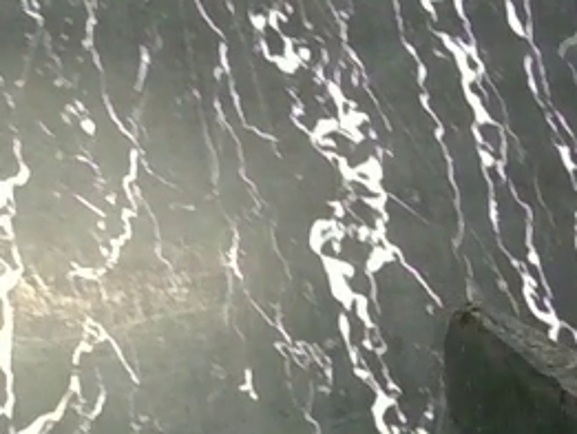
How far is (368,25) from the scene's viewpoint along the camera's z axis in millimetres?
613

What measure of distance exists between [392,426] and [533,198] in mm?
185

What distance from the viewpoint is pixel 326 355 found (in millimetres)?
540

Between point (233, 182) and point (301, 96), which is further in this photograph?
point (301, 96)

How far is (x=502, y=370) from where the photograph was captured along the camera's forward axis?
12.9cm

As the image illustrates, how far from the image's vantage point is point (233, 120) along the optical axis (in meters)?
0.552

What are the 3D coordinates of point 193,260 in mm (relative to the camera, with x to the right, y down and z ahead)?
(-53, 23, 518)

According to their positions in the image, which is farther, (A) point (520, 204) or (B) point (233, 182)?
(A) point (520, 204)

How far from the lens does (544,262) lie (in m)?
0.627

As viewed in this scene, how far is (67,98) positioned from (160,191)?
0.234 feet

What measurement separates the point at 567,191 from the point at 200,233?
263mm

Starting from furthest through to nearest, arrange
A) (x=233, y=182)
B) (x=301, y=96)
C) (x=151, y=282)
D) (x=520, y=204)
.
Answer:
1. (x=520, y=204)
2. (x=301, y=96)
3. (x=233, y=182)
4. (x=151, y=282)

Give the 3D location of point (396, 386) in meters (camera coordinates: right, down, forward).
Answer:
(0.060, 0.096, 0.555)

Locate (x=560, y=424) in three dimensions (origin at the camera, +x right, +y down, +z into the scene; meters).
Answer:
(0.030, 0.023, 0.111)

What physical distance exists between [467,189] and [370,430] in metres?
0.167

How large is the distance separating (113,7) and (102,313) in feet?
0.575

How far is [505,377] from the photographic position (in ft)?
0.419

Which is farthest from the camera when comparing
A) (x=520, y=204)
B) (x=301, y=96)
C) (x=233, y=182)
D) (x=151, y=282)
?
(x=520, y=204)

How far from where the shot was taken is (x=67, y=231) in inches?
19.31

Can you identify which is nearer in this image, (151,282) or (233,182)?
(151,282)

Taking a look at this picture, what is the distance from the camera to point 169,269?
1.675 ft

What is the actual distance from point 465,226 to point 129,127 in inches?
8.64

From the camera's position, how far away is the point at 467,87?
25.03 inches
